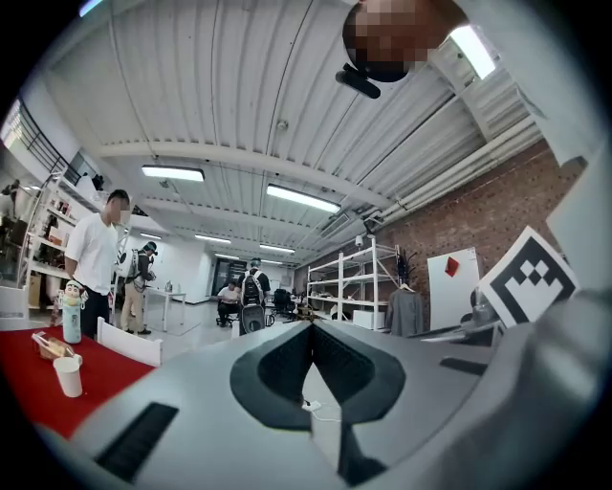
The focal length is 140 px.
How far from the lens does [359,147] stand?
62.36 inches

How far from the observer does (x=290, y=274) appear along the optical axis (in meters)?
5.903

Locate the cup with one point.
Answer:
(67, 374)

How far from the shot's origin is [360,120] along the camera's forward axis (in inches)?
48.30

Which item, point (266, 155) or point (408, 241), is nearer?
point (266, 155)

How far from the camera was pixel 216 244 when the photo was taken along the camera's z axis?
483.6 centimetres

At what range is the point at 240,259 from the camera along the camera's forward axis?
17.094 ft

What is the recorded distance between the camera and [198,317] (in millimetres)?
3406

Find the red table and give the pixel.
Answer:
(23, 378)

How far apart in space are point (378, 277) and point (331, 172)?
1.784 meters

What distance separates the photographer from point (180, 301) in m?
4.333

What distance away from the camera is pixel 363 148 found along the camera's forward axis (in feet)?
5.201

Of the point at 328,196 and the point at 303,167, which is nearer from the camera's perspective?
the point at 303,167

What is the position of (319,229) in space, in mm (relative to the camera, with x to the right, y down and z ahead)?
(321, -550, 4021)

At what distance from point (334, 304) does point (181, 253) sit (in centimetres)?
576.8

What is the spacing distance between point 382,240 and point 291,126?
2.554 metres

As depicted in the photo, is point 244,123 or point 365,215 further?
point 365,215

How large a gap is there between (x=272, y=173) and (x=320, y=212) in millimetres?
1453

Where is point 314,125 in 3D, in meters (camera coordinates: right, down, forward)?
(0.065, -1.417, 1.364)
